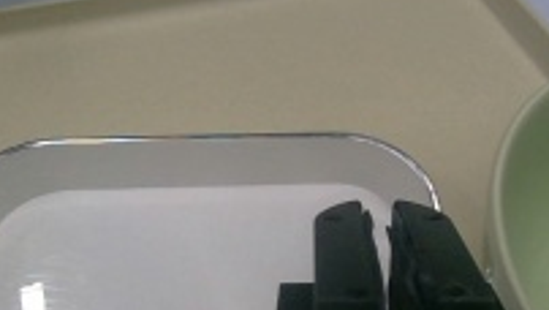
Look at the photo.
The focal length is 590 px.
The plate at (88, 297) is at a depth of 0.182 m.
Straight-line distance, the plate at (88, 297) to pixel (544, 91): 0.143 m.
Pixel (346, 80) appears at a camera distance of 0.246 m.
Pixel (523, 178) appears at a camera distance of 0.151 m.
